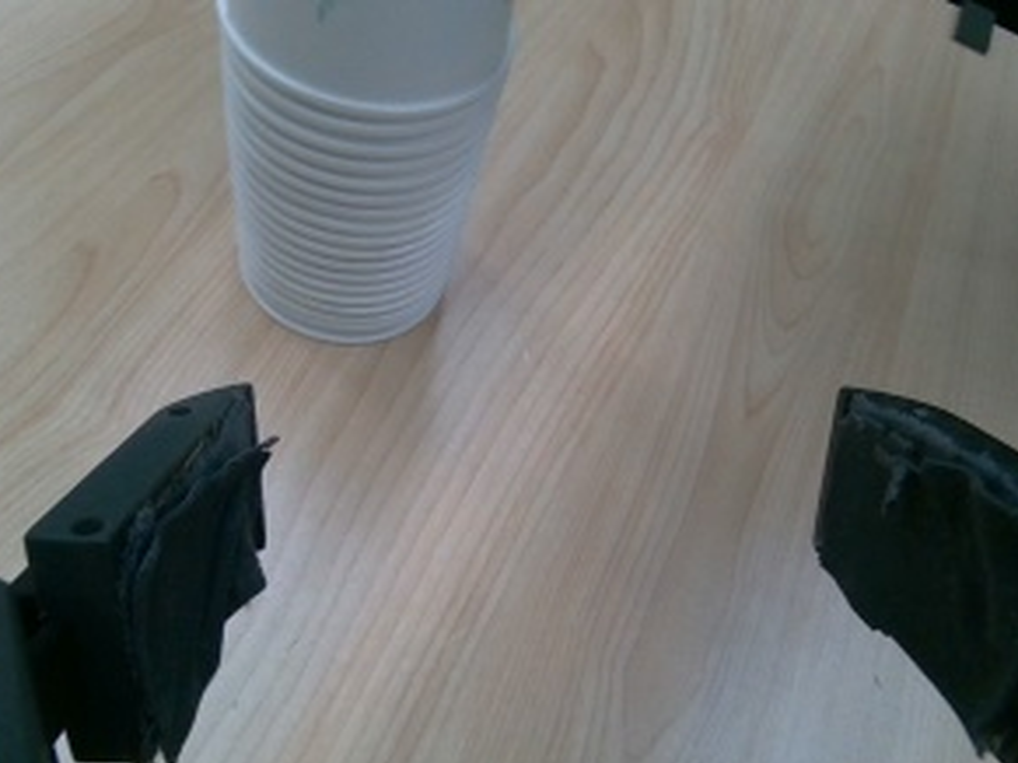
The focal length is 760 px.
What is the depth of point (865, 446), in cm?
7.8
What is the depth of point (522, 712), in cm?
20.6
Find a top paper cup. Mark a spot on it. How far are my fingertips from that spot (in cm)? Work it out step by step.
Where the fingertips would meet: pixel (533, 433), depth ≈ 11.2 cm
Top paper cup: pixel (400, 57), depth ≈ 16.3 cm
Ahead = object depth - fingertip depth = 16.3 - 11.2 = 5.1 cm
Right of the fingertips ≈ -2.4 cm
Down from the fingertips ≈ -8.0 cm
Straight-line distance = √(ahead² + right² + down²) = √(5.1² + (-2.4)² + (-8.0)²) = 9.8 cm
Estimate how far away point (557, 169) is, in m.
0.311
